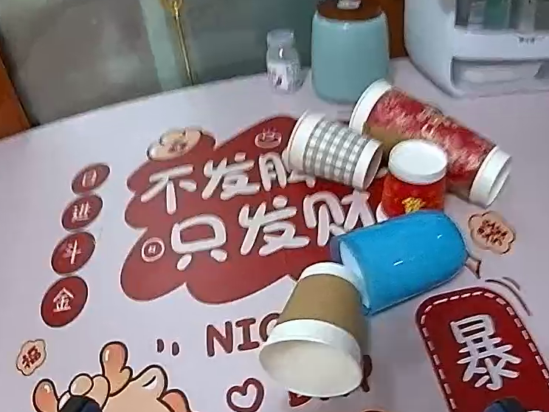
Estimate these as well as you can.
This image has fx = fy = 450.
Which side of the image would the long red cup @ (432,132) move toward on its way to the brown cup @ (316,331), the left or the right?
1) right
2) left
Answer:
2) left
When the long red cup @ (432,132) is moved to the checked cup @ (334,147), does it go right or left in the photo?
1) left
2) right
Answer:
1) left
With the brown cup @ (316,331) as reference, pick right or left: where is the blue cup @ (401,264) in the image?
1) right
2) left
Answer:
1) right
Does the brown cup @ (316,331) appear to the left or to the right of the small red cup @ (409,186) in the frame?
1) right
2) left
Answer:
2) left
